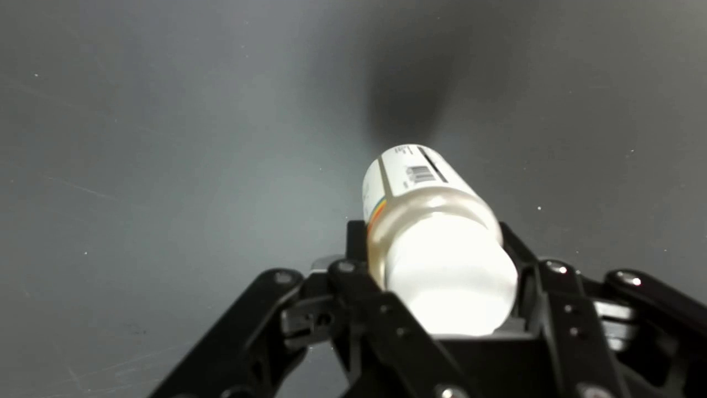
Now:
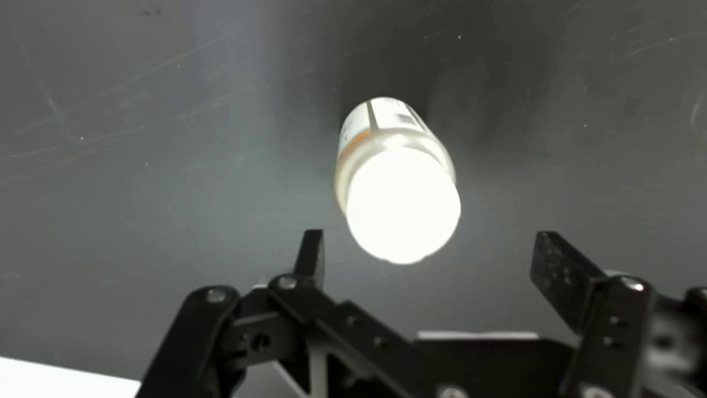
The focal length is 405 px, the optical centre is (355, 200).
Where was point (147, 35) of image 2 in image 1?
[138, 343]
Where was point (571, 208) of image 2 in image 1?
out of view
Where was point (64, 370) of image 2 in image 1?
out of view
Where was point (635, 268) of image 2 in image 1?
out of view
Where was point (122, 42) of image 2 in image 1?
[122, 345]
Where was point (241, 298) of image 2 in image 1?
on the gripper
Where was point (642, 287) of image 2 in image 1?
on the gripper
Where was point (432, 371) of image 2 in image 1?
on the gripper
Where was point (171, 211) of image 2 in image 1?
out of view
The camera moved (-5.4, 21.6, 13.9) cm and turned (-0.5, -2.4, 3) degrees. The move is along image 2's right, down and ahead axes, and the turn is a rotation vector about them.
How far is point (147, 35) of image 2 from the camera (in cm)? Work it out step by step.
In image 1: (138, 343)
Lens distortion: small
Without the rotation = (138, 343) rotated by (0.5, 2.4, -3) degrees = (167, 347)
Parallax in y = 347 - 35 = 312 px
Pixels from centre = 347 - 200 = 147 px
Depth = (focal length * move down - pixels from centre * move ahead) / parallax = (405 * 21.6 - 147 * 13.9) / 312 = (8748 - 2043.3) / 312 = 6704.7 / 312 = 21.5 cm
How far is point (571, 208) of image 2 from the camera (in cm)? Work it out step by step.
In image 1: out of view, so can't triangulate
Estimated depth ~ 26.4 cm
